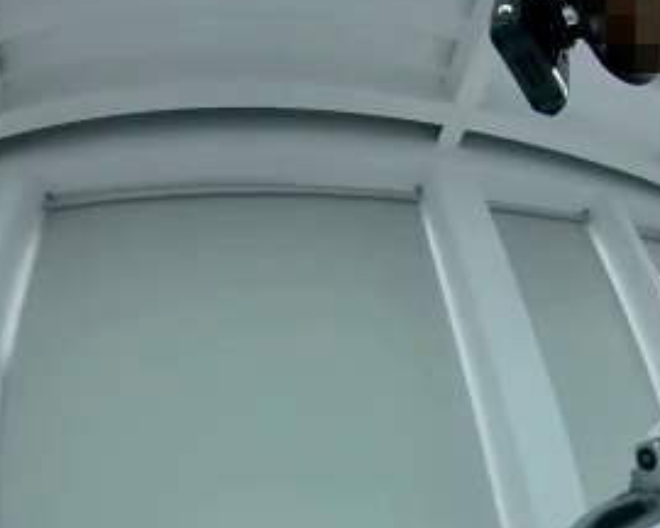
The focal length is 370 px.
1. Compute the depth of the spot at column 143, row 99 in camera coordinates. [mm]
It's roughly 1304 millimetres from the lens.
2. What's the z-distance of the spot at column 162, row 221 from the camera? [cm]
Its depth is about 141.1 centimetres.
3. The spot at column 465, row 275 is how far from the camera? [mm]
Close to 1214 millimetres.
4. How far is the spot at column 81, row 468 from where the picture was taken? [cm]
Approximately 89.2 centimetres.
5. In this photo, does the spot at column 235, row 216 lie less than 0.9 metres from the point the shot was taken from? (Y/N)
N.
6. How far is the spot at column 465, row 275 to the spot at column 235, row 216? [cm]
Looks like 86.3 centimetres.
